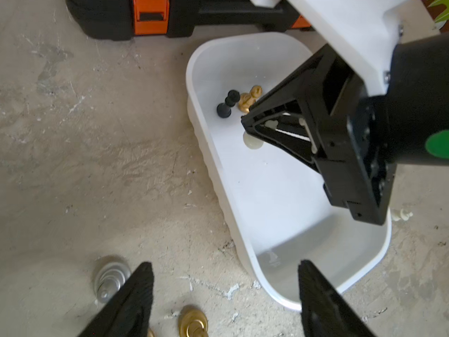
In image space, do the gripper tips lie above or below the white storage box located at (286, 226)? In the photo, the gripper tips are below the white storage box located at (286, 226).
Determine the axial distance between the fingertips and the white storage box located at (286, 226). Roughly 5.4 inches ahead of the tips.
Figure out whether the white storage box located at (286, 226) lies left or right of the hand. I'm going with right.
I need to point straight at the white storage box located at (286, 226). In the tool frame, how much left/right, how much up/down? It's 2.6 inches to the right and 4.5 inches down.
